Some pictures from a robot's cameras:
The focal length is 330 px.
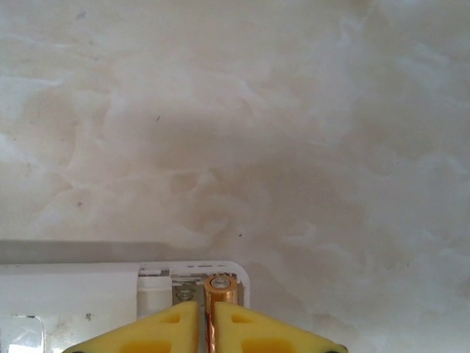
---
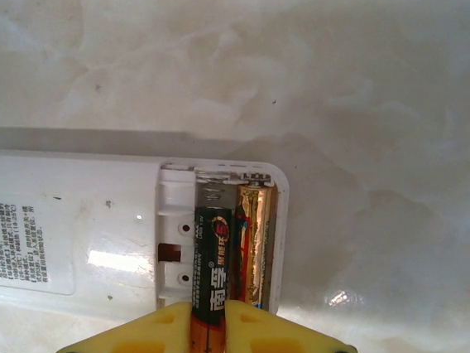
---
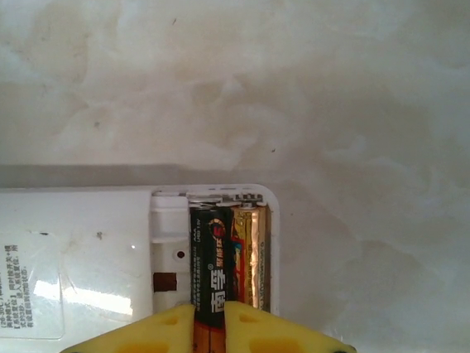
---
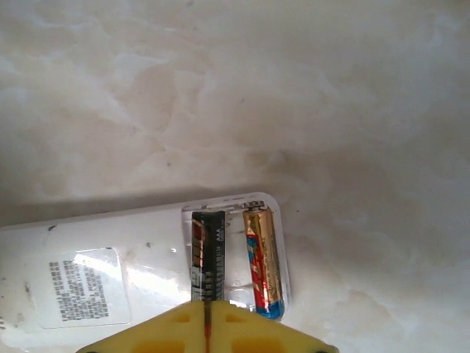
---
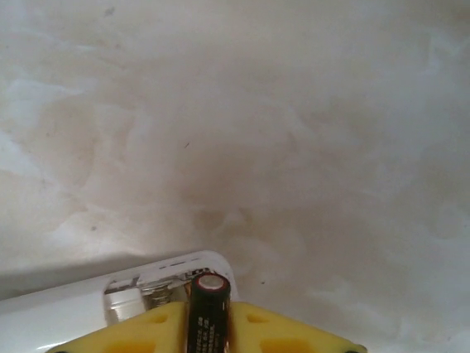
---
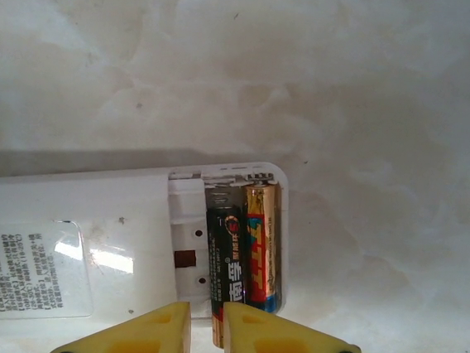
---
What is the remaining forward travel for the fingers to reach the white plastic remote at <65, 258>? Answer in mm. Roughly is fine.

10 mm

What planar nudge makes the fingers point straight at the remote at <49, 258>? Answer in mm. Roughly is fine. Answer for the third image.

left 44 mm; up 17 mm

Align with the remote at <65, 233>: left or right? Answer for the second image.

left

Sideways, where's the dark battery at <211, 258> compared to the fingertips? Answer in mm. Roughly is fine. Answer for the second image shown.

right 1 mm

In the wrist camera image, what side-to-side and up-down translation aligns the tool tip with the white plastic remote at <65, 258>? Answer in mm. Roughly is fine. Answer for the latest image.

left 42 mm; up 14 mm

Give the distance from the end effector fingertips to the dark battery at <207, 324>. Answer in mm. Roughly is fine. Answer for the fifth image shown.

15 mm

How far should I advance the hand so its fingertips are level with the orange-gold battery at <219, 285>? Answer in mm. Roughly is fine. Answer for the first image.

7 mm

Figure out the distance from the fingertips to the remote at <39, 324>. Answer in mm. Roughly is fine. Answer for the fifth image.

47 mm

